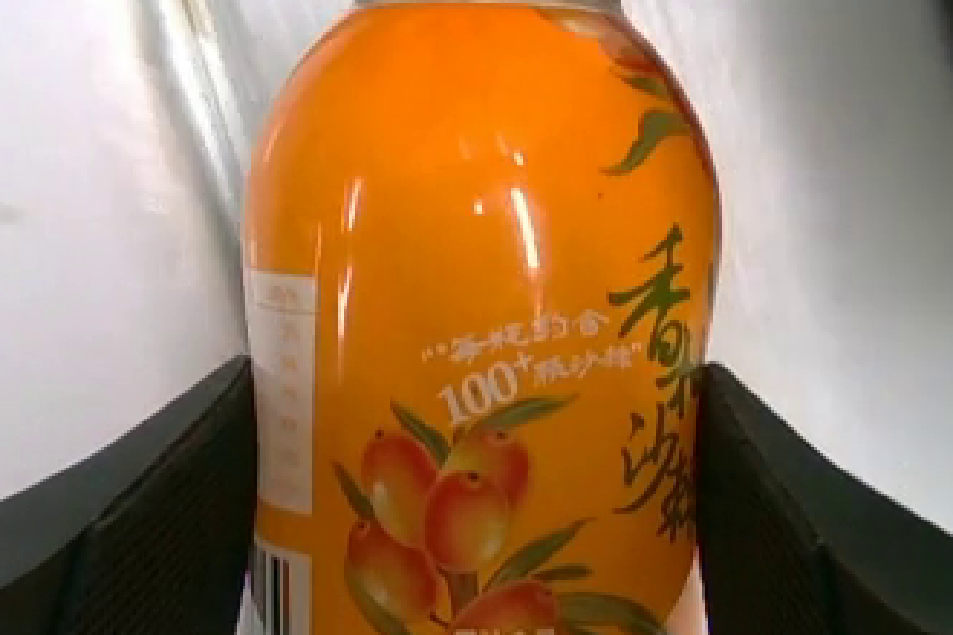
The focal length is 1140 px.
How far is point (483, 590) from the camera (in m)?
0.12
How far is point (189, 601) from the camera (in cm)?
11.1
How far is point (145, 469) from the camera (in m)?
0.10
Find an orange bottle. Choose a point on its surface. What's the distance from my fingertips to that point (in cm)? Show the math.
Where the fingertips would meet: at (481, 383), depth ≈ 14.9 cm
Orange bottle: at (477, 327), depth ≈ 11.4 cm
Ahead = object depth - fingertip depth = 11.4 - 14.9 = -3.5 cm
Right of the fingertips ≈ 0.1 cm
Down from the fingertips ≈ -0.9 cm
Distance = √(ahead² + right² + down²) = √((-3.5)² + 0.1² + (-0.9)²) = 3.6 cm
